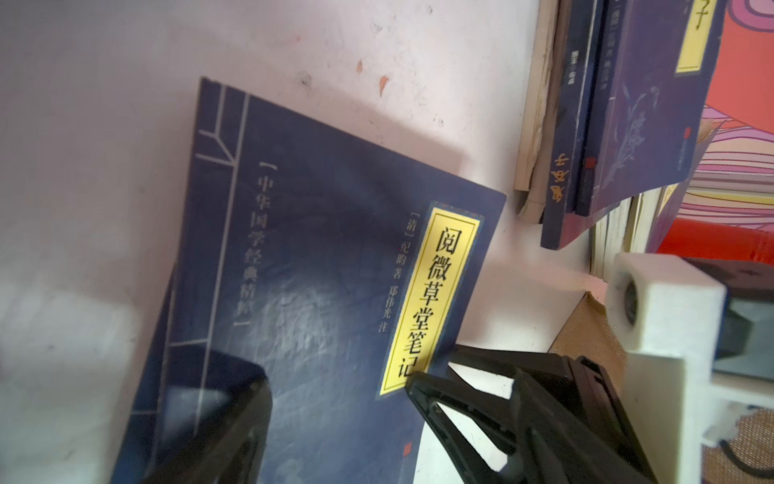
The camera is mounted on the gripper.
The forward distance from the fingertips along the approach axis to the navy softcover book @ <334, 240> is 0.025 m.
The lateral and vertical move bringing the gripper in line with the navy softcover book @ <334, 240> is 0.020 m to the left and 0.043 m up.
